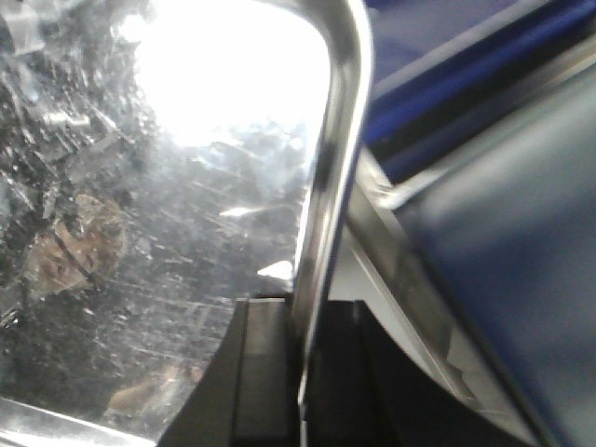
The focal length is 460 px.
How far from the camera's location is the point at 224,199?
133 millimetres

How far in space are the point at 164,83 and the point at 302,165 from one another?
4.4 centimetres

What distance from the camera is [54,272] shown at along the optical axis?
0.154 m

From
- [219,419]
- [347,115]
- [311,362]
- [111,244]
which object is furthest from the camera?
[111,244]

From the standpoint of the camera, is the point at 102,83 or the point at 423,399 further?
the point at 102,83

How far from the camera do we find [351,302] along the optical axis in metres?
0.107

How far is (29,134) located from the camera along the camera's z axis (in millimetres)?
139

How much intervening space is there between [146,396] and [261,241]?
76 mm

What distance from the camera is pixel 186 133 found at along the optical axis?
0.427 ft

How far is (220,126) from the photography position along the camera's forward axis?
129 mm

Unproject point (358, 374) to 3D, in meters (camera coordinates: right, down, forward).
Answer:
(0.011, 0.030, 0.084)

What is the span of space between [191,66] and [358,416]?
0.318 ft

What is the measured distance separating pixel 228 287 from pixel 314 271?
38 millimetres

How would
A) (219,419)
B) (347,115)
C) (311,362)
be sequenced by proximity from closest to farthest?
(219,419)
(311,362)
(347,115)

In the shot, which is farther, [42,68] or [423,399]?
[42,68]

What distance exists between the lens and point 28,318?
0.521ft

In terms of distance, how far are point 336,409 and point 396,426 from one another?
0.014m

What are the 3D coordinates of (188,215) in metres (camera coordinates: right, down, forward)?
(-0.032, 0.002, 0.136)

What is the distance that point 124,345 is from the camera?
0.510 ft

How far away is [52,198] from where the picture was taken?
143 mm

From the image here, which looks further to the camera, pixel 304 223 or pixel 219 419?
pixel 304 223

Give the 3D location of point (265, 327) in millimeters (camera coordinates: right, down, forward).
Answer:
(-7, 26, 100)

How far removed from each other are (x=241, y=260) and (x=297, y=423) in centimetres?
6.6
